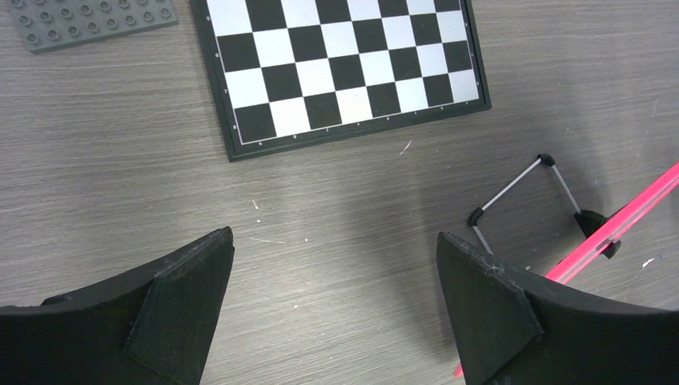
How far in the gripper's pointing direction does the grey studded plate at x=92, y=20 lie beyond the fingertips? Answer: Approx. 0.241 m.
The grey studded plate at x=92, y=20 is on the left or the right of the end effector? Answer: Left.
